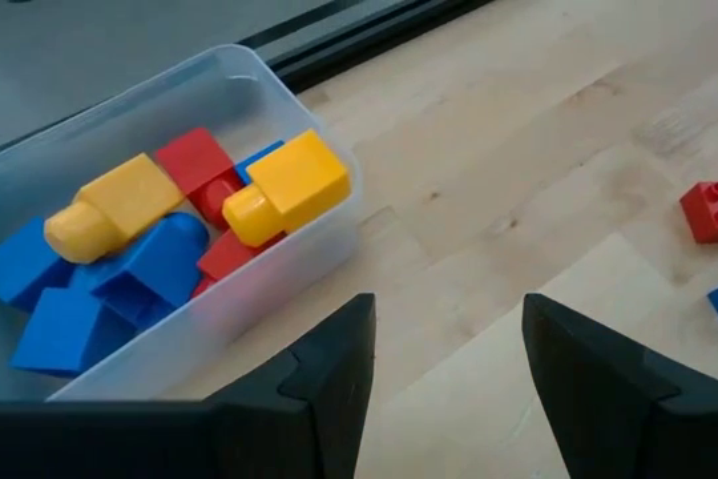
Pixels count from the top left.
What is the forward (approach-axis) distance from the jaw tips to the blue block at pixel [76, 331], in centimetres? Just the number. 7.3
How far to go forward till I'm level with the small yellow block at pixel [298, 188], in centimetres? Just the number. 9.6
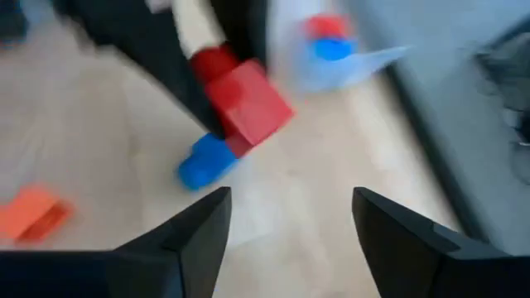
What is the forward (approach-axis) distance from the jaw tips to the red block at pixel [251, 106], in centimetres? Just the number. 3.9
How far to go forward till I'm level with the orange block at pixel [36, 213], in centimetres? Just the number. 4.5
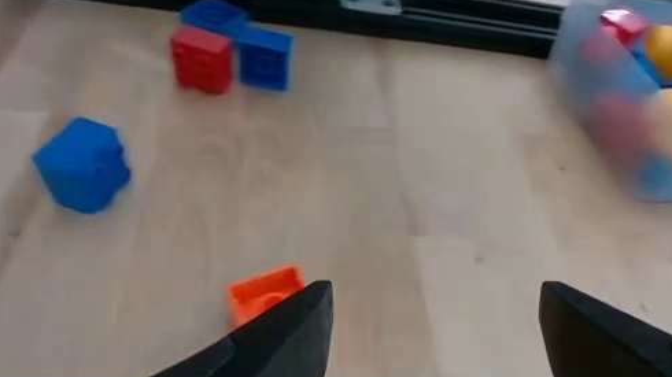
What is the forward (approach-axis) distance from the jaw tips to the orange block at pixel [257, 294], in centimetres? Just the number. 7.1
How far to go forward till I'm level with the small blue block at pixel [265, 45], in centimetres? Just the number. 20.8
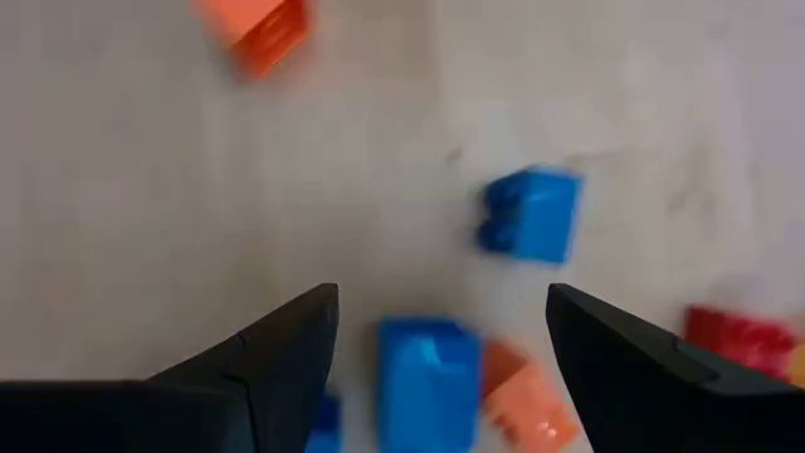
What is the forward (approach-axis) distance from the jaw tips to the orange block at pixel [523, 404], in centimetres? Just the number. 0.9
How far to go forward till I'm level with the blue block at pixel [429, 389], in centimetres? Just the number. 0.7
